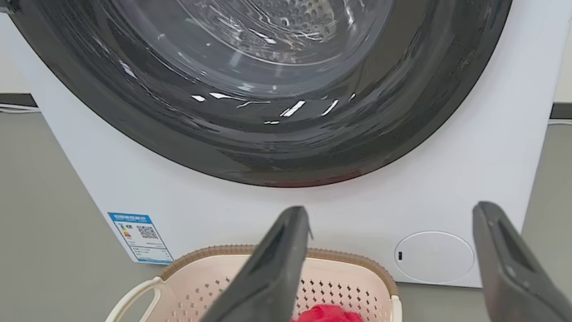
- Please tell me the depth of the surface at [198, 210] as seen from the camera. (Unit: centimetres) Number only.
= 64.1
- Using depth, how far is the surface at [312, 68] from the surface at [288, 58], in centimetres? Number only.
= 3.1
- The surface at [329, 151] is how far from the camera, in centimetres? Number only.
= 48.6
- Give me the range from the camera to the surface at [312, 68]. (Unit: centimetres) Number only.
= 48.0
- Camera-wise, the surface at [1, 121] or the surface at [312, 274], which is closer?
= surface at [312, 274]
- Please report how much more distance separates the camera from the surface at [288, 58] than from the surface at [441, 86]. (Unit: centimetres) Number only.
= 8.9
- how far the surface at [1, 121] from the surface at [198, 210]
(Unit: centimetres) Number only.
= 107.8
